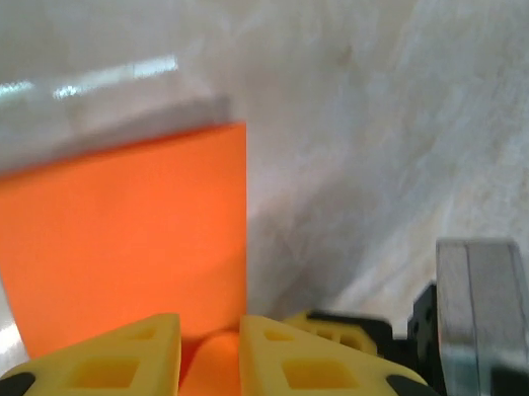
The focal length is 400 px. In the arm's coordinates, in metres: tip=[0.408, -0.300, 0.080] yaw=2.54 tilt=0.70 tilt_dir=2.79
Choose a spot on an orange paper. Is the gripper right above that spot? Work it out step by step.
Orange paper: pixel (108, 239)
Where the gripper would land: (103, 248)
Gap right in the image: about 0.003 m
Gap up in the image: about 0.003 m
Image right, in the arm's axes = (cos(yaw), sin(yaw)) = (cos(2.54), sin(2.54)) = (-0.824, 0.566)
Image up, in the arm's axes = (-sin(yaw), cos(yaw)) = (-0.566, -0.824)
Move = gap right * image right + gap up * image up = 0.003 * (-0.824, 0.566) + 0.003 * (-0.566, -0.824) = (-0.004, -0.001) m
New position = tip + move = (0.408, -0.300) + (-0.004, -0.001) = (0.404, -0.301) m
Distance to move = sqrt((-0.004)^2 + (-0.001)^2) = 0.004 m
Lined up (within 0.02 m)? 0.004 < 0.02, so yes
